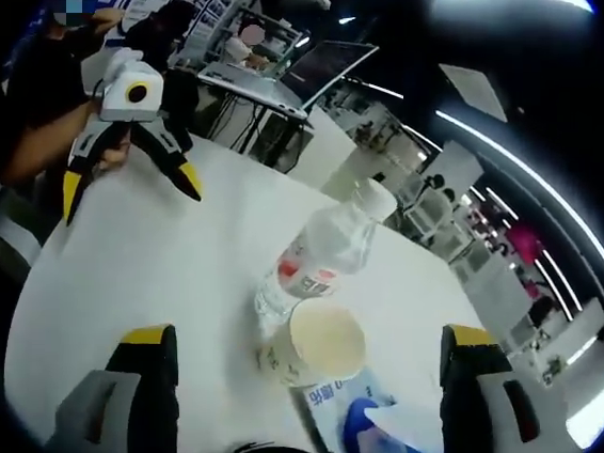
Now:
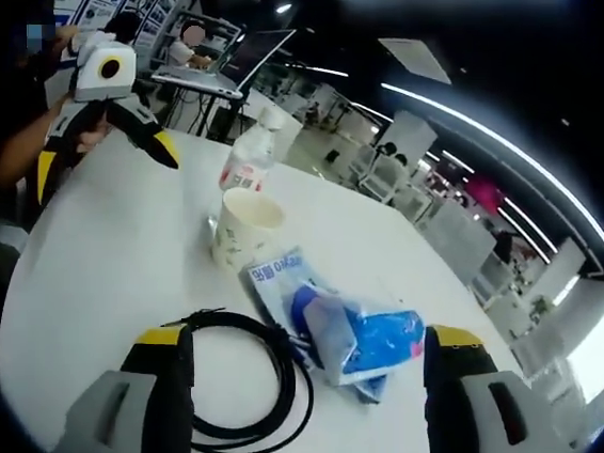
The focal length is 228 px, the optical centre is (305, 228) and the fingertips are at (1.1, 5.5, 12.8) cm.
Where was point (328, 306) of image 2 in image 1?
[388, 440]
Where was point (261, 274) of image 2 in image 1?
[320, 395]
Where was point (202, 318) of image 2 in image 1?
out of view
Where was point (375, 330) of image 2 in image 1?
out of view
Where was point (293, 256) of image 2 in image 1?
[358, 373]
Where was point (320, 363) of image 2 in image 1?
out of view
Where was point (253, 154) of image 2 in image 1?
[337, 254]
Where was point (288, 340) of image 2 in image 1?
out of view
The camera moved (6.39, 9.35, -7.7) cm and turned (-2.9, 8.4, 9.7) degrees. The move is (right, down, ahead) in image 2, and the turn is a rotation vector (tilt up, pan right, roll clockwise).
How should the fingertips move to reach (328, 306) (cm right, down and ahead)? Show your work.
Match in image 1: (388, 440)
Lens distortion: too large to triangulate
Depth by eye ≈ 22.4 cm
Right of the camera ≈ 2.3 cm
Down from the camera ≈ 8.0 cm
From the fingertips = (right, down, depth) - fingertips = (2.3, 8.0, 22.4) - (1.1, 5.5, 12.8) = (1.2, 2.5, 9.6) cm
Between the fingers? no
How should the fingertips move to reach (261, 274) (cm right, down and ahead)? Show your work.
Match in image 1: (320, 395)
Lens distortion: too large to triangulate
Depth by eye ≈ 25.9 cm
Right of the camera = (x - centre x) × depth / focal length = (261 - 305) × 25.9 / 228 = -5.0 cm
Down from the camera = (y - centre y) × depth / focal length = (274 - 228) × 25.9 / 228 = 5.2 cm
From the fingertips = (right, down, depth) - fingertips = (-5.0, 5.2, 25.9) - (1.1, 5.5, 12.8) = (-6.1, -0.3, 13.1) cm
Between the fingers? no
